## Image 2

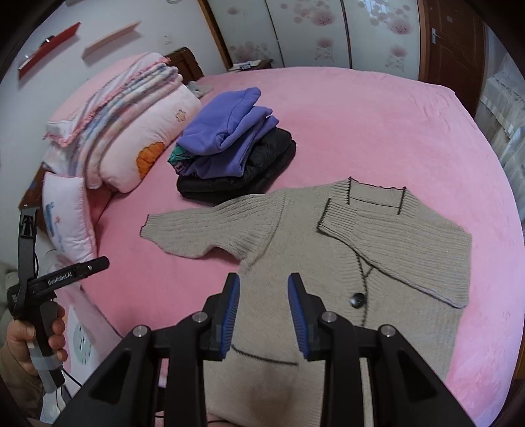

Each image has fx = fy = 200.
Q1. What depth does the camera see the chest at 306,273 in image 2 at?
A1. 363 millimeters

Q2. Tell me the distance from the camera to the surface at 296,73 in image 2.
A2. 991 millimeters

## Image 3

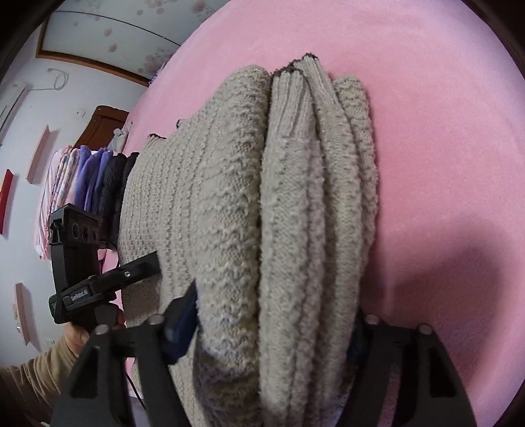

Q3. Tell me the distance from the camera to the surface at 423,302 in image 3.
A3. 63 millimeters

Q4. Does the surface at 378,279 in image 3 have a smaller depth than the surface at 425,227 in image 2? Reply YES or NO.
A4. YES

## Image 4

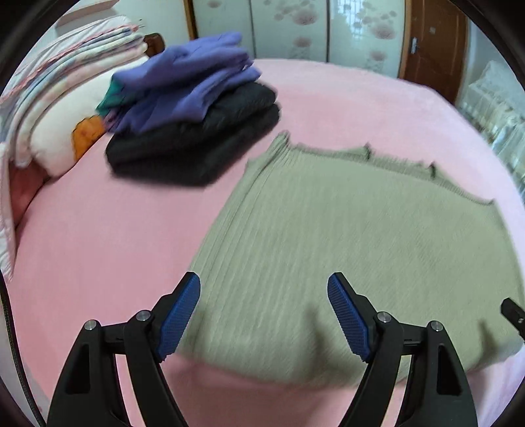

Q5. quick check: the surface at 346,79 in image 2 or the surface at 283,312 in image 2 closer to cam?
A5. The surface at 283,312 in image 2

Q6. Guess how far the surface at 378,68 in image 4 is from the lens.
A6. 1178 millimeters

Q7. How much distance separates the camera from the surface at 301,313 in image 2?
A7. 78 millimeters

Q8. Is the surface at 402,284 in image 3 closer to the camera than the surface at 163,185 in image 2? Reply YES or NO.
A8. YES

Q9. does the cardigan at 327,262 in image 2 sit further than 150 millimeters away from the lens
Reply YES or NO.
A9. YES

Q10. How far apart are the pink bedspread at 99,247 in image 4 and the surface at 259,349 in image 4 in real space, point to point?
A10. 267 millimeters

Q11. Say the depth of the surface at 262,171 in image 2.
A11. 474 millimeters

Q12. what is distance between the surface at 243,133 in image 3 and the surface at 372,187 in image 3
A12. 63 millimeters

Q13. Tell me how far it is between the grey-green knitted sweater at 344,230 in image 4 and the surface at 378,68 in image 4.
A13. 1962 millimeters

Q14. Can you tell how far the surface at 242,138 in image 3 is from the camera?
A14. 79 millimeters

